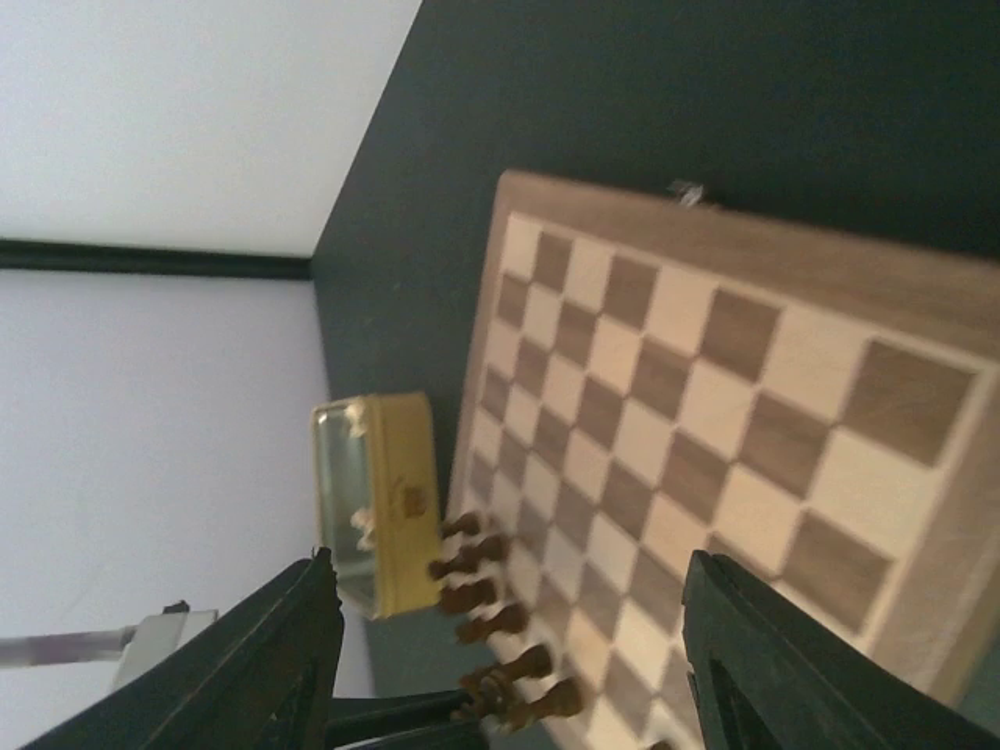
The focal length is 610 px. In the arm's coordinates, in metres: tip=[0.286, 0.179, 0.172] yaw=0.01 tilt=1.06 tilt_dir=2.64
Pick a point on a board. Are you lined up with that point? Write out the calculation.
Board: pixel (703, 407)
Where the gripper would land if it went straight down: (938, 488)
Error right in the picture ≈ -0.081 m
Error up in the picture ≈ 0.019 m
Picture right, in the arm's axes = (cos(yaw), sin(yaw)) = (cos(0.01), sin(0.01)) = (1.000, 0.010)
Picture up, in the arm's axes = (-sin(yaw), cos(yaw)) = (-0.010, 1.000)
Move = error right · picture right + error up · picture up = -0.081 · (1.000, 0.010) + 0.019 · (-0.010, 1.000) = (-0.081, 0.018) m
Goal = tip + move = (0.286, 0.179) + (-0.081, 0.018) = (0.205, 0.197) m
Length of the move = √((-0.081)² + 0.018²) = 0.083 m
Lined up (within 0.02 m)? 0.083 ≥ 0.02, so no
